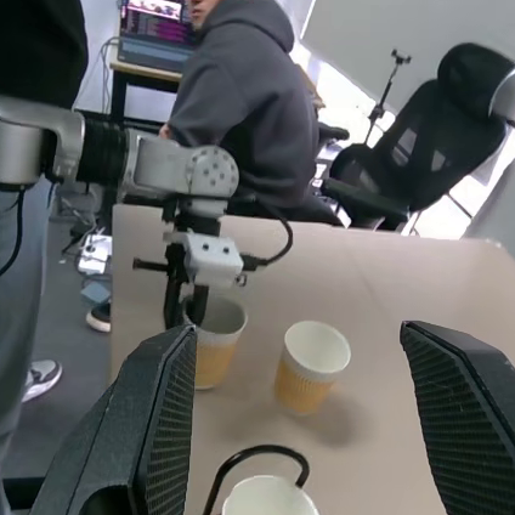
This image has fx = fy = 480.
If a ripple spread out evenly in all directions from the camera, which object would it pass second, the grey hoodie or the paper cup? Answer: the grey hoodie
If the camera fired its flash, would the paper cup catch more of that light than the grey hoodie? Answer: yes
